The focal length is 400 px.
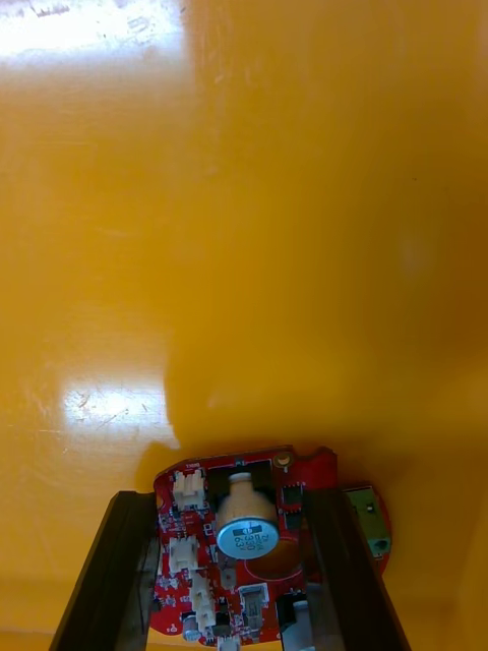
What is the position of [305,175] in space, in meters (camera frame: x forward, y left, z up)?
(0.084, -0.015, 0.030)

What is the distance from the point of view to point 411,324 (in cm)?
9.7

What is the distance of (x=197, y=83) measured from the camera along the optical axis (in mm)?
79

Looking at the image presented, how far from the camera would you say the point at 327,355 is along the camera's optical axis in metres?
0.102

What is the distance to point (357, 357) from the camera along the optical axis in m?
0.102

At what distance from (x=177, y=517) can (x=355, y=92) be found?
0.376 feet

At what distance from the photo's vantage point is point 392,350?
0.328 ft

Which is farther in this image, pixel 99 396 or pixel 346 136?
pixel 99 396

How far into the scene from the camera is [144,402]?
114 millimetres

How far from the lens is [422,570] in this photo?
13.3cm

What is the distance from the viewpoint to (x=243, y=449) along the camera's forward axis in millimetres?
118

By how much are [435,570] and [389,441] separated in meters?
0.059

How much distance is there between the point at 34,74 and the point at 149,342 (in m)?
0.064

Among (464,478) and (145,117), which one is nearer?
(145,117)

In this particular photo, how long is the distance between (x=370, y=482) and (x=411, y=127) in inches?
3.79

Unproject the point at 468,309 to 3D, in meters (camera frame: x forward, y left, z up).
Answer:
(0.094, -0.055, 0.001)

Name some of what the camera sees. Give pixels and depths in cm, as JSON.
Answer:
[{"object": "board", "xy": [238, 549], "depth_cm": 9.8}]

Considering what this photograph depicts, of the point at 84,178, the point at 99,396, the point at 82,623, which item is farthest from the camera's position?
the point at 99,396
